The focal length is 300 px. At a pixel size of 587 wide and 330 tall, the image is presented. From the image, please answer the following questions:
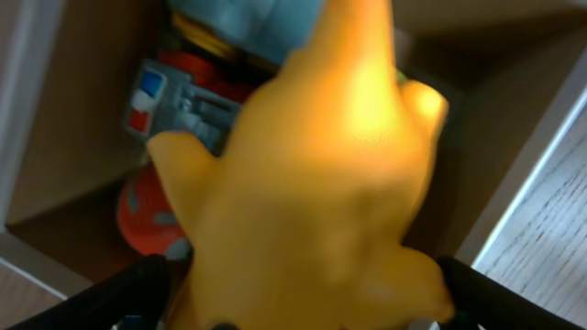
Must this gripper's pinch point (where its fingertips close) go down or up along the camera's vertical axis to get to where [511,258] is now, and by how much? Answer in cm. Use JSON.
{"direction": "down", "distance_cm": 2.7}

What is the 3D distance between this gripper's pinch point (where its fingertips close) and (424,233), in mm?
74

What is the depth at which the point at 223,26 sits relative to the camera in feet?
0.419

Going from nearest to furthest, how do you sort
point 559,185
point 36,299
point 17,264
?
point 17,264 < point 559,185 < point 36,299

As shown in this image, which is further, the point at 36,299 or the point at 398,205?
the point at 36,299

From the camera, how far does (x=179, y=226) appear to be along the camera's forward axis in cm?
14.7

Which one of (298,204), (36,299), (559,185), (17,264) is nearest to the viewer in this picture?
(298,204)

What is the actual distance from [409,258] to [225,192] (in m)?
0.054

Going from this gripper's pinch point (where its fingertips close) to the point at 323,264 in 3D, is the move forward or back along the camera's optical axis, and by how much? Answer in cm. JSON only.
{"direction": "back", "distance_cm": 1.8}

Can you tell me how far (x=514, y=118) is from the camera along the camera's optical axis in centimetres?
11.3

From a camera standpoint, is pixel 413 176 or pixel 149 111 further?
pixel 149 111

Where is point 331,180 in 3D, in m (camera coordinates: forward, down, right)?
(0.077, 0.004, 0.009)

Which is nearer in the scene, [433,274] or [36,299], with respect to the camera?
[433,274]

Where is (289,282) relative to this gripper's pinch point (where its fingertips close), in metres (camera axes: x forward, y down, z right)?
(-0.018, -0.003, -0.001)

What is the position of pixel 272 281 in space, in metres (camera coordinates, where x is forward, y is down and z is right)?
(0.077, 0.030, -0.006)

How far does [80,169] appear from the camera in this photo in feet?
0.543

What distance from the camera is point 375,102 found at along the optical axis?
7.9cm

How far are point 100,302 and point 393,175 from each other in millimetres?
76

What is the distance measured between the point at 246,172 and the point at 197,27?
0.318 feet

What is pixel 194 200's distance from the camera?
8.7 centimetres

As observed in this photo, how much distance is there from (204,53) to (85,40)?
0.052 metres

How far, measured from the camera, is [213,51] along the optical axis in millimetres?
151

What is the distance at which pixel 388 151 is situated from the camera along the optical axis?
0.261 feet

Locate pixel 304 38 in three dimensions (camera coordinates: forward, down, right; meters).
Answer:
(0.131, -0.056, 0.004)

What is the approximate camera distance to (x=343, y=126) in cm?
7.7

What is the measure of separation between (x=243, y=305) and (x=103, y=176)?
0.513 ft

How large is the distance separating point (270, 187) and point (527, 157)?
3.27 inches
